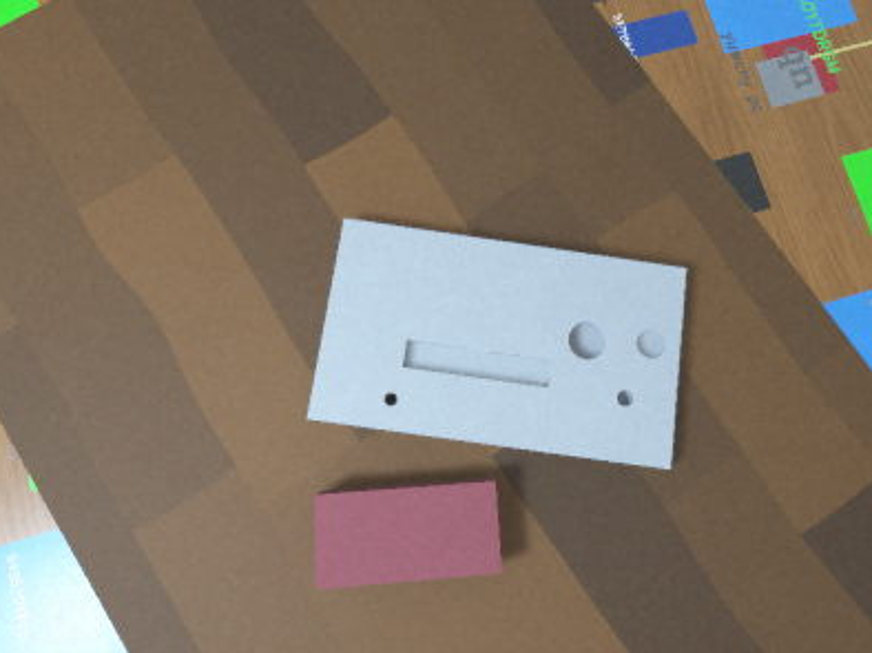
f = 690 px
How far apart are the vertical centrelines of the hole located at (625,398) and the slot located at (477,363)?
About 57 mm

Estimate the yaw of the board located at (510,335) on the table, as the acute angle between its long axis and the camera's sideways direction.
About 8 deg

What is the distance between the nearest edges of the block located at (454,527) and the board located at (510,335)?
About 12 mm

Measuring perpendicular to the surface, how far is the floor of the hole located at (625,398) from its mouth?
About 7 mm

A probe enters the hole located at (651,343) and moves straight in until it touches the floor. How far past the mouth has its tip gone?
About 4 mm

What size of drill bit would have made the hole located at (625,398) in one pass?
About 6 mm

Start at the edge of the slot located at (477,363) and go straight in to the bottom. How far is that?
About 4 mm

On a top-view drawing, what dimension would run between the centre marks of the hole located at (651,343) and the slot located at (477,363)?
About 67 mm

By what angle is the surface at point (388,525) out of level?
About 0 deg

